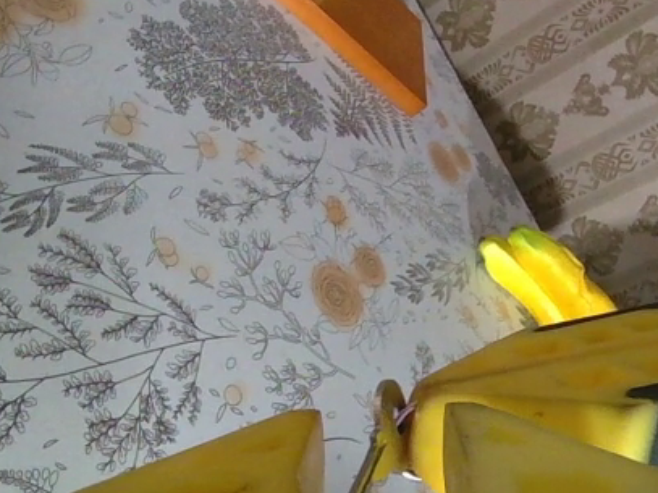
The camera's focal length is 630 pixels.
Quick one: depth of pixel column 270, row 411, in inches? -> around 11.2 inches
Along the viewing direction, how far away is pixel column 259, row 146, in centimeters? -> around 35.4 centimeters
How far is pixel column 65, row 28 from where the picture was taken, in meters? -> around 0.286 meters
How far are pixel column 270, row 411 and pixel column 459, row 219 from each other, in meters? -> around 0.273 meters
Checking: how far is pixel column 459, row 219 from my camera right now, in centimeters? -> around 50.4 centimeters
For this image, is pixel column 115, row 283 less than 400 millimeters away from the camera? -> yes
